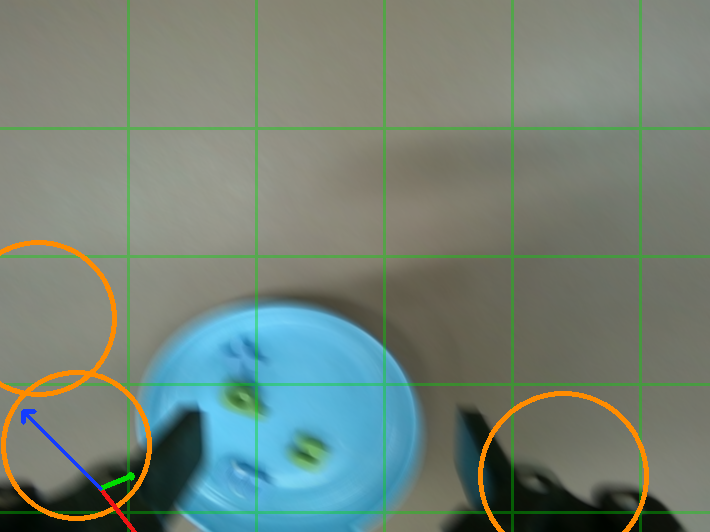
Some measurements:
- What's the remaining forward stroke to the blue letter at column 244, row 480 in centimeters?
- I'd say 15.3 centimeters.
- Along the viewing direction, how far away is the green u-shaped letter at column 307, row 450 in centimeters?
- Around 32.2 centimeters.
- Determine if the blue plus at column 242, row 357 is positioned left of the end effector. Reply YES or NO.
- YES
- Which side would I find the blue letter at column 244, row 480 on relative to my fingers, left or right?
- Hmm, left.
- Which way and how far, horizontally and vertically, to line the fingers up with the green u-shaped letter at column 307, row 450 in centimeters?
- Approximately 2.8 centimeters left and 8.6 centimeters down.
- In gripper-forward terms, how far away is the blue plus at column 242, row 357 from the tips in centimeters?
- 14.2 centimeters or so.
